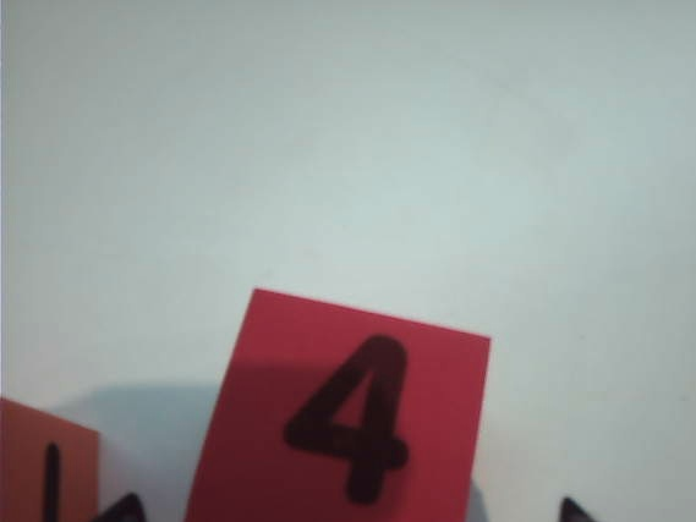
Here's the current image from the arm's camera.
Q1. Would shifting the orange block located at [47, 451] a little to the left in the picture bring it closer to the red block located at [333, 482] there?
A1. no

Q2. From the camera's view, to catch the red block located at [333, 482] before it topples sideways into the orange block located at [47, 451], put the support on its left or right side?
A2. left

